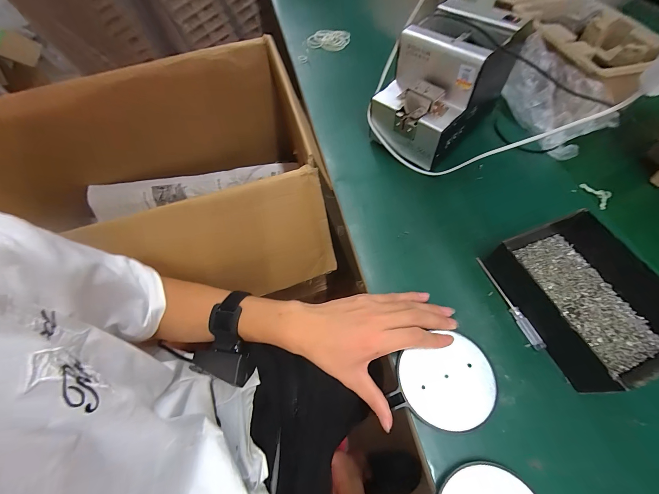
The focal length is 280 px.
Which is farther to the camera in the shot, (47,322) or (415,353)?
(415,353)

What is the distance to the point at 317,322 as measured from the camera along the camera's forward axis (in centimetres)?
30.0

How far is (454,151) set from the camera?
445 mm

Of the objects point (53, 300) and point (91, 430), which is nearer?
point (91, 430)

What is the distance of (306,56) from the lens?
1.978 feet

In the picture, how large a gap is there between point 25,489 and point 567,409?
424mm

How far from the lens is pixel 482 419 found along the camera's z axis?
0.877 feet

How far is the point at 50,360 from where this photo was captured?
175 millimetres

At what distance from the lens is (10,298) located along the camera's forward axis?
0.188m

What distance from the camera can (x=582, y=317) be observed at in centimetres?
30.9

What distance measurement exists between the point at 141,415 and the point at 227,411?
7.53 inches

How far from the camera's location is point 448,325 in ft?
0.998

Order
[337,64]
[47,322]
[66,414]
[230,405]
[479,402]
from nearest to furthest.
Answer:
1. [66,414]
2. [47,322]
3. [479,402]
4. [230,405]
5. [337,64]

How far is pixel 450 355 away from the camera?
297 mm

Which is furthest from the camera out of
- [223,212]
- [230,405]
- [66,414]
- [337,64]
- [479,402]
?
[337,64]

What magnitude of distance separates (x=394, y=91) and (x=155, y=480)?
0.524 m

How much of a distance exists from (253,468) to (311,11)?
0.989 metres

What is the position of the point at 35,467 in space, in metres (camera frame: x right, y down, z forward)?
(-0.167, 0.125, 0.157)

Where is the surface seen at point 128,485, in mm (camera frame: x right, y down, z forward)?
(-158, 187, 217)

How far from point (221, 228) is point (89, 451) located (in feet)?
0.792

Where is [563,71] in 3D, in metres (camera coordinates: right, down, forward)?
(0.343, -0.258, 0.407)

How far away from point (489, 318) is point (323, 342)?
0.639 ft

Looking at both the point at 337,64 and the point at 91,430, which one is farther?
the point at 337,64
